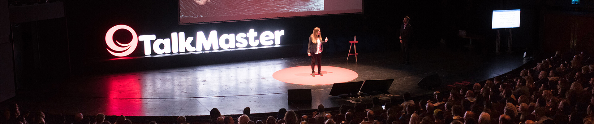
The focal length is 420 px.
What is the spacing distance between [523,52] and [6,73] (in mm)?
13840

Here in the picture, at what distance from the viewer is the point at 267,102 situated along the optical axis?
7.73 metres

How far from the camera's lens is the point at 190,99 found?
8.08 metres

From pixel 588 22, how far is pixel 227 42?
1037cm

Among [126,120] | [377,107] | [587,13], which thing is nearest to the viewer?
[126,120]

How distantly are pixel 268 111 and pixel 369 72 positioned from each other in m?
4.45

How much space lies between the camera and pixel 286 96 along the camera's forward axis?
8172 millimetres

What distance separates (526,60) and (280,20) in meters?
7.41

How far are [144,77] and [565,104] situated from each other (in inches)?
349

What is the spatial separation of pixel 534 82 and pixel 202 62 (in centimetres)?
871

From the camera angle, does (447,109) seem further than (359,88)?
No

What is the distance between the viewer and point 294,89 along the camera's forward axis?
8.16 metres

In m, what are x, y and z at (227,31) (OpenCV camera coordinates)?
(-2.18, -0.95, 13.23)

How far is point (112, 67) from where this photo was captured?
1130cm

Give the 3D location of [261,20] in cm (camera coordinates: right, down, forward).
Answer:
(-114, -133, 1360)

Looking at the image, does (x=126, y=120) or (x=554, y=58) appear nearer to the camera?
(x=126, y=120)

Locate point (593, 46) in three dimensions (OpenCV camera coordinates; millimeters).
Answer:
(8236, -417, 11789)

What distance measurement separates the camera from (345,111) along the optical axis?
20.0 feet

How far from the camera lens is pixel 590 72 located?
7117mm

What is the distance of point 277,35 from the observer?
1394cm

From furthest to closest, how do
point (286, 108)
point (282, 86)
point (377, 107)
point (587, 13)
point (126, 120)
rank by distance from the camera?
point (587, 13), point (282, 86), point (286, 108), point (377, 107), point (126, 120)

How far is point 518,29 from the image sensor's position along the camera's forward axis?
14.4 m
